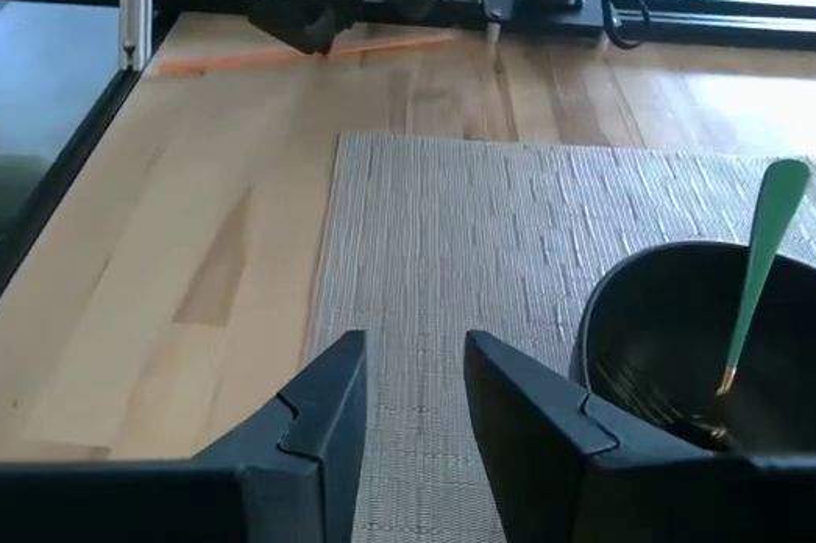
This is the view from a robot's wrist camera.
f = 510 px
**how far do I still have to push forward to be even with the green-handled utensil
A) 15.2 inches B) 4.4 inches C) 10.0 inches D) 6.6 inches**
B) 4.4 inches

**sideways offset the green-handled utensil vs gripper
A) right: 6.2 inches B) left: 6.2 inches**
A) right: 6.2 inches

